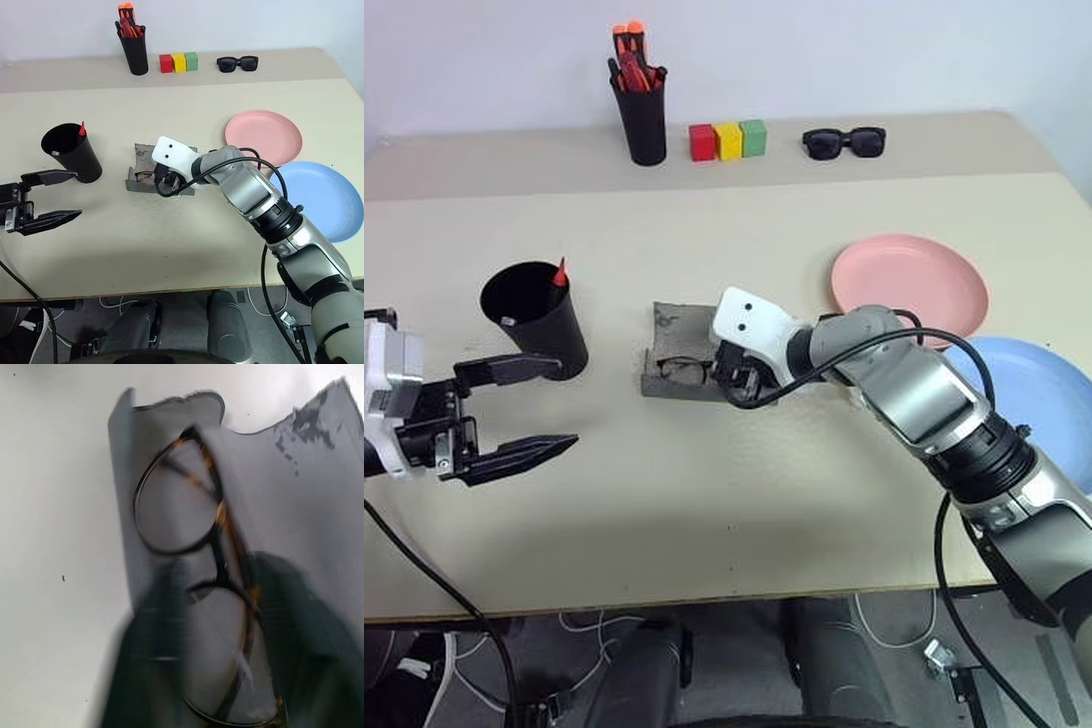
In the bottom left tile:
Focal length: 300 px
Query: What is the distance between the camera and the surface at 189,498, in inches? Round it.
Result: roughly 5 in
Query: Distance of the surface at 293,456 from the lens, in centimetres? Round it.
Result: roughly 14 cm
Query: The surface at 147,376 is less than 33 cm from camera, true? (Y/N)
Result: Y
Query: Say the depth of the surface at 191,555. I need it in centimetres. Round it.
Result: roughly 13 cm
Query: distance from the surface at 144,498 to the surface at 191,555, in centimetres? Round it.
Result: roughly 3 cm
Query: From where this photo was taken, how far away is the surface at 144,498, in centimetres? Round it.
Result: roughly 13 cm
